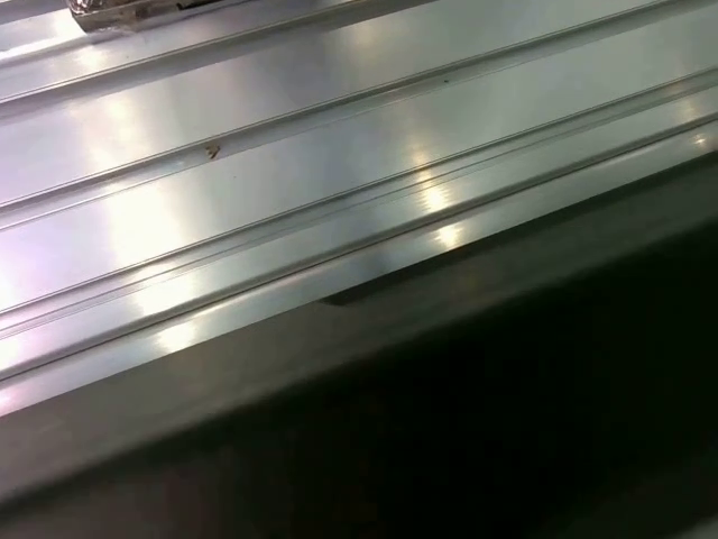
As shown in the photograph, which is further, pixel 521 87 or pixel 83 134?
pixel 521 87

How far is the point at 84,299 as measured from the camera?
18.1cm

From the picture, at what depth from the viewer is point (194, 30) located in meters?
0.19

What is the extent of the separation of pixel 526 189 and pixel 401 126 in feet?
0.21

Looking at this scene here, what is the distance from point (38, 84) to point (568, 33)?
9.40 inches

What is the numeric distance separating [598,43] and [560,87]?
31mm

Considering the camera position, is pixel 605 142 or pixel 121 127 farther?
pixel 605 142

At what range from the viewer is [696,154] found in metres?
0.22

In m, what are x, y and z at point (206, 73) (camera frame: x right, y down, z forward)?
(-0.066, -0.087, 0.190)

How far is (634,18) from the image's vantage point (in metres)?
0.22

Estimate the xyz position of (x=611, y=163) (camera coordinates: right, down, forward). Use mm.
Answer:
(123, -54, 213)

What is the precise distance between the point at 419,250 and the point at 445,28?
0.344 feet

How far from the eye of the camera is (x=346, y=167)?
0.647ft

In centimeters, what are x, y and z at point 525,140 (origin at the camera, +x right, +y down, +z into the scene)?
(7.9, -6.3, 20.8)

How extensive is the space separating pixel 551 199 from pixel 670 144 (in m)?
0.07

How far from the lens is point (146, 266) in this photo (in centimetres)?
18.5

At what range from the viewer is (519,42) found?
20.9 cm

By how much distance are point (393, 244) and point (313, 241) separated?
0.116 ft

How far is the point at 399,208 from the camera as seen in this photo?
7.85 inches

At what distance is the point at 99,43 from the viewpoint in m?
0.18
